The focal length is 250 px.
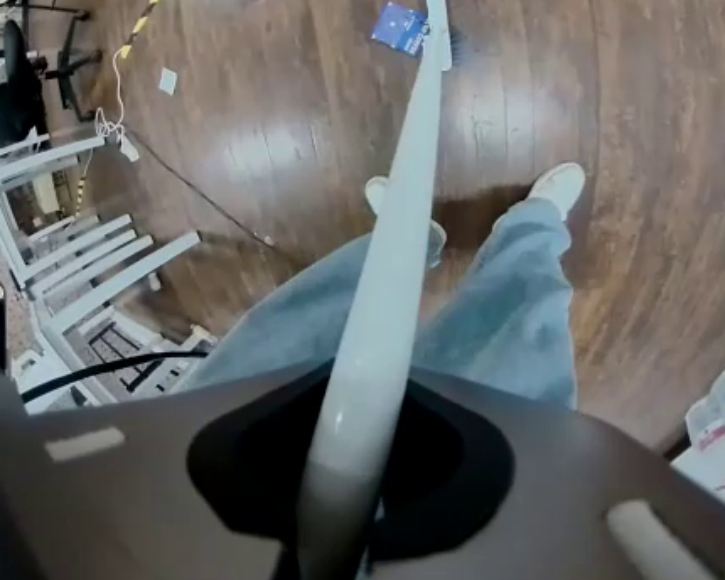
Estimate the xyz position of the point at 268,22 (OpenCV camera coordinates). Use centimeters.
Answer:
(-26.2, -70.8, 42.8)

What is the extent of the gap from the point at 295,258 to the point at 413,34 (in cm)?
78.2

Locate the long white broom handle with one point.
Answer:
[392,250]

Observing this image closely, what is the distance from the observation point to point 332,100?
533 mm

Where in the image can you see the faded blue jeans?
[501, 300]

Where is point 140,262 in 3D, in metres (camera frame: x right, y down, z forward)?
(-0.880, -0.070, 0.821)

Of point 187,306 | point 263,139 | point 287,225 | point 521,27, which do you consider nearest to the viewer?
point 521,27

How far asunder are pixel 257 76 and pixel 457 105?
0.574 metres

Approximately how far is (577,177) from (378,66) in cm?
54.5

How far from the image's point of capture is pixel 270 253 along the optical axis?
94.5cm

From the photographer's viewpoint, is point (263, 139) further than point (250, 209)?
No

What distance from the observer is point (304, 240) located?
0.849 m

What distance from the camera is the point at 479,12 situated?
31.1cm

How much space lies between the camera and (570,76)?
33.4cm

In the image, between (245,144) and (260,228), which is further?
(260,228)

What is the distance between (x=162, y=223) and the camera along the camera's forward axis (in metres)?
1.115

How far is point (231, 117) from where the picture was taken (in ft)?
2.102

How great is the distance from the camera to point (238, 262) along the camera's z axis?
3.444ft

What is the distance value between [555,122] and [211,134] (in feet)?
3.413
